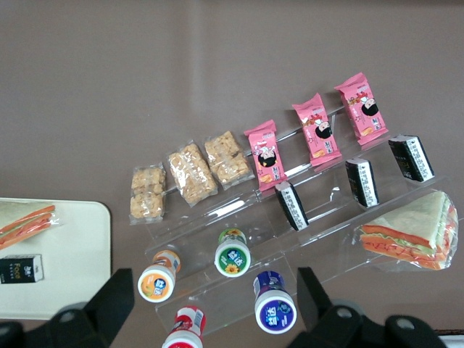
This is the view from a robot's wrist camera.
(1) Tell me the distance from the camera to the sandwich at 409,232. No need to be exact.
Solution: Around 37 cm.
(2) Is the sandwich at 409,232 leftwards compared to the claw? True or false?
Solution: False.
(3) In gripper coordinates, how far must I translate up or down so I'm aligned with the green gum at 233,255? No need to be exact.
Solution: Down: 11 cm.
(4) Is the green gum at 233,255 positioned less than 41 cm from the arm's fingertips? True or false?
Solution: True.
